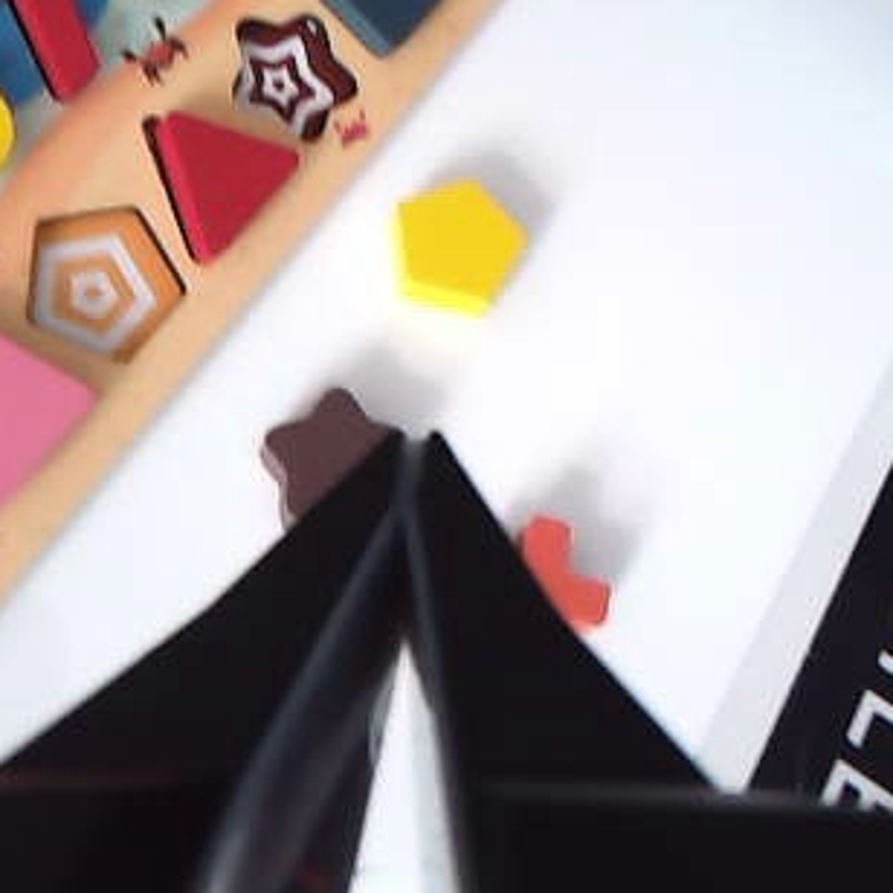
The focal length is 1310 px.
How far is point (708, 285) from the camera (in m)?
0.37
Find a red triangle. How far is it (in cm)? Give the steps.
Position in the image: (221, 172)
Edge pixels: (172, 193), (291, 148)
Size in the image = sqrt((291 - 172)^2 + (193 - 148)^2) = 127 px
Real size: about 3.2 cm
Distance from the camera = focal length * real size / size in the image = 1310 * 3.2 / 127 = 33.0 cm
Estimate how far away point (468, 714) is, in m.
0.09
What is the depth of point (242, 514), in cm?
30.3
